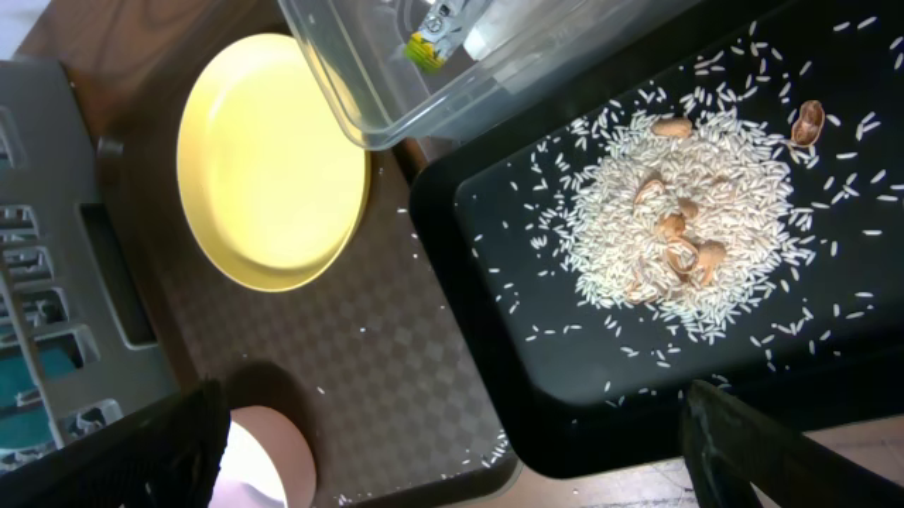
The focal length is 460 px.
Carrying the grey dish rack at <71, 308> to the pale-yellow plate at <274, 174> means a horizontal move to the right in the frame.
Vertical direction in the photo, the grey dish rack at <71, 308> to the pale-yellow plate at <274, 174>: up.
